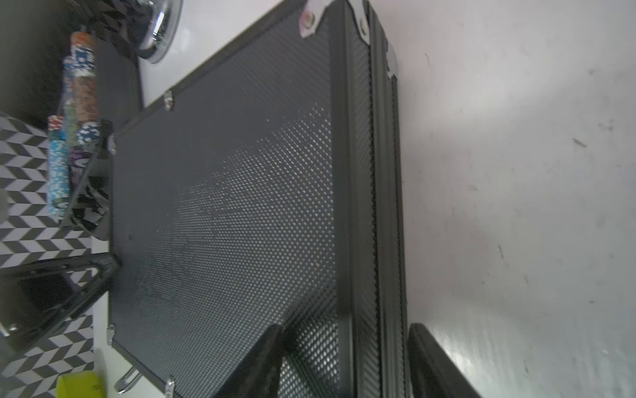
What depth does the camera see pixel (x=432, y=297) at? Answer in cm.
11.6 centimetres
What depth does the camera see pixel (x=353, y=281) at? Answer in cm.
7.8 centimetres
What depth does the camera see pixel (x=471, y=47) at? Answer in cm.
11.1 centimetres
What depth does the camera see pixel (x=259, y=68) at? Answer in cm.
10.7 centimetres
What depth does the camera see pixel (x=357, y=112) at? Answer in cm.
8.5 centimetres
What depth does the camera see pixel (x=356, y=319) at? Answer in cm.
7.7 centimetres
